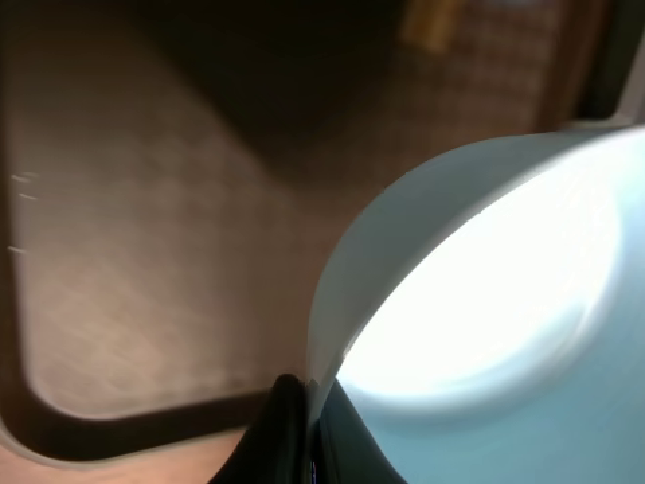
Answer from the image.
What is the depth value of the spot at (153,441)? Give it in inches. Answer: 8.1 inches, roughly.
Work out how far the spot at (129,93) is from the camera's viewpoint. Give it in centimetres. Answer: Its depth is about 15.7 centimetres.
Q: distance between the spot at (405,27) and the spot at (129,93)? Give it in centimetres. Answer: I'd say 12.9 centimetres.
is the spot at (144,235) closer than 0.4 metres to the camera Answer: yes
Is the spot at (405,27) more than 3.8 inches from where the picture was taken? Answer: yes
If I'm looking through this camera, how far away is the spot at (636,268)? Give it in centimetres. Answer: Around 12.5 centimetres.
